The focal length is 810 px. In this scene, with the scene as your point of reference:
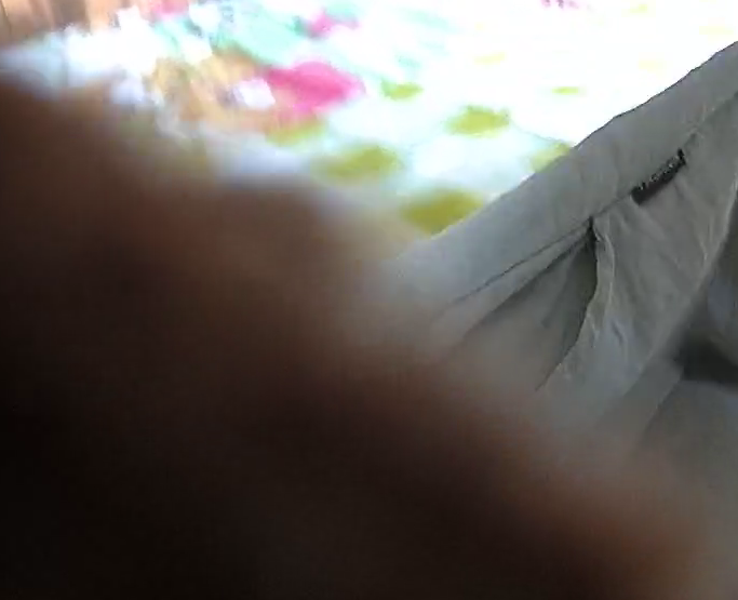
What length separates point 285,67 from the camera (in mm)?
857

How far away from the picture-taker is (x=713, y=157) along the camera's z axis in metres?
0.240

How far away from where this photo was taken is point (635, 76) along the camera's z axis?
0.706 metres

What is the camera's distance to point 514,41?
2.675 ft

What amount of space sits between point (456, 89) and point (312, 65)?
19.9 cm

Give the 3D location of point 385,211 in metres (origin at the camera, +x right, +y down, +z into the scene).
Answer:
(0.011, -0.058, 0.533)

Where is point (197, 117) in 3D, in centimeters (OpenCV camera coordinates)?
(-16.3, -17.7, 75.6)

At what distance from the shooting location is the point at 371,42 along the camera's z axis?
881mm

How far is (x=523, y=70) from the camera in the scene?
0.741m

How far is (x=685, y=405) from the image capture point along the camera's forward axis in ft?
1.026

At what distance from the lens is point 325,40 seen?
3.000ft

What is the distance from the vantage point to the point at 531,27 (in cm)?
85.6

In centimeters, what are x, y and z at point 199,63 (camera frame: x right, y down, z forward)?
(-19.8, -28.7, 93.2)
